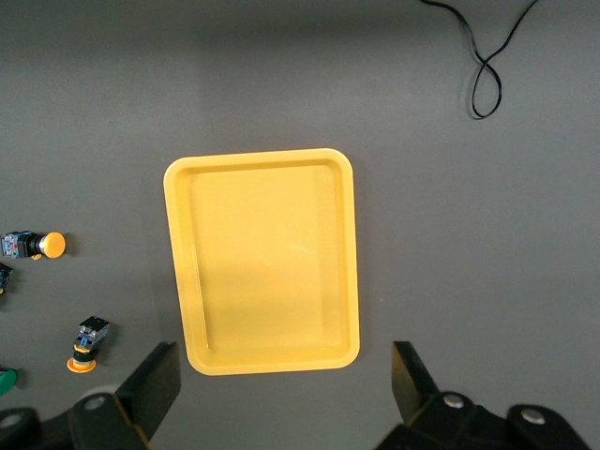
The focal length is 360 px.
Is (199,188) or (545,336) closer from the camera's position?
(199,188)

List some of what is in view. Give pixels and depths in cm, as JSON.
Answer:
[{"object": "yellow tray", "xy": [262, 170], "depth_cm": 52.9}]

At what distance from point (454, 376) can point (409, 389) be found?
21.65 inches

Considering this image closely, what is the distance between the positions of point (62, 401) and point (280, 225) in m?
0.481

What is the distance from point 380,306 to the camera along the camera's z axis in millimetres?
569

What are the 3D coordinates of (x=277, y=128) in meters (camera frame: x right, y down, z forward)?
(-0.037, -0.140, 0.520)

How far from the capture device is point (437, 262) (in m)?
0.555

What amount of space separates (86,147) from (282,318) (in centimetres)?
39.0

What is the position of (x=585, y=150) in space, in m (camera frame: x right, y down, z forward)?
(0.411, -0.110, 0.522)

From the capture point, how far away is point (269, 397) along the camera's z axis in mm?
602

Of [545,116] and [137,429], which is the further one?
[545,116]

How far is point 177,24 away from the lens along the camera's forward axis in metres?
0.497

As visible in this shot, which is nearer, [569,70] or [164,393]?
[164,393]

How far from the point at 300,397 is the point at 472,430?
1.836 feet

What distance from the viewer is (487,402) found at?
1.969ft

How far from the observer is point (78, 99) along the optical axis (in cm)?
51.6

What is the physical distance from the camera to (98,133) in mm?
525

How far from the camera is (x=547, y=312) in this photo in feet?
1.868
